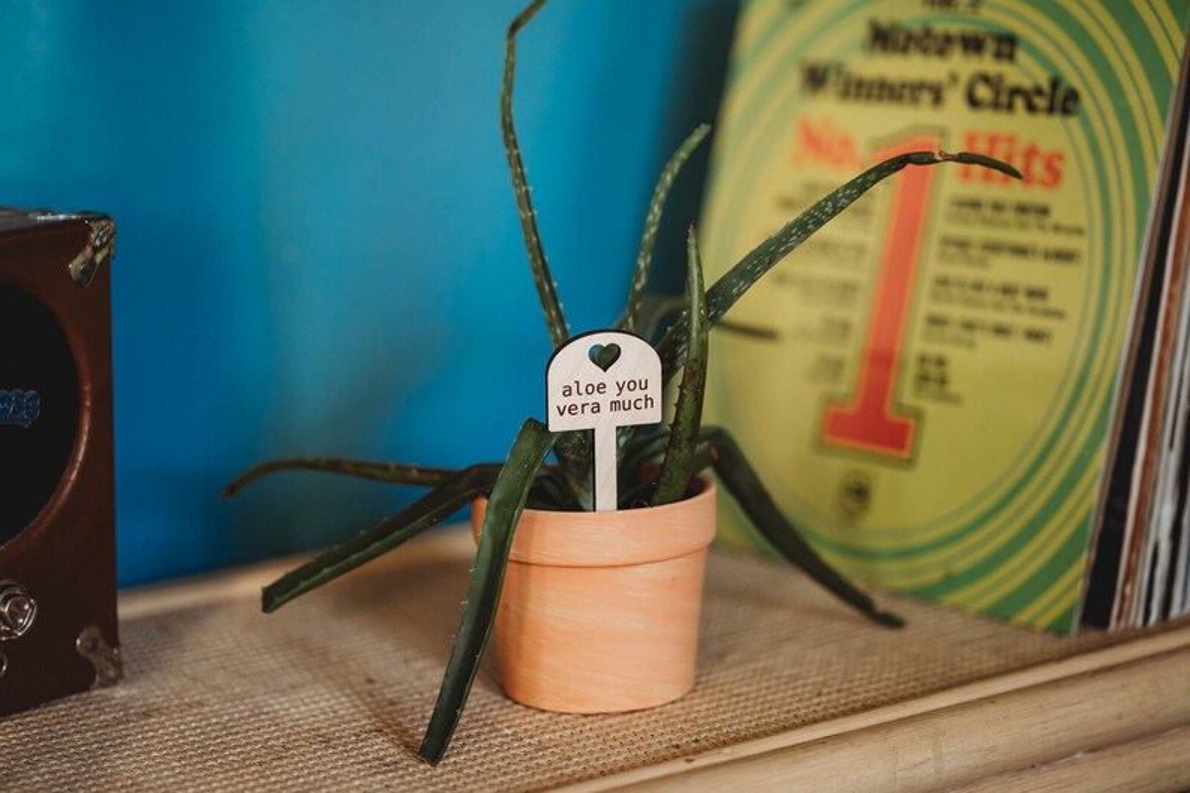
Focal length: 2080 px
### Before I do anything, I need to know how wide the white plant stake at (x=603, y=395) is. Reply in plain English.
Approximately 4.5 centimetres.

### how wide the terracotta pot at (x=603, y=604) is? Reply in plain English.
Close to 11.4 centimetres.

### Find the real distance, not the image one, between the terracotta pot at (x=603, y=604) and the pot rim at (x=612, y=531). Reply in plain English.
Best guess: 3.2 centimetres.

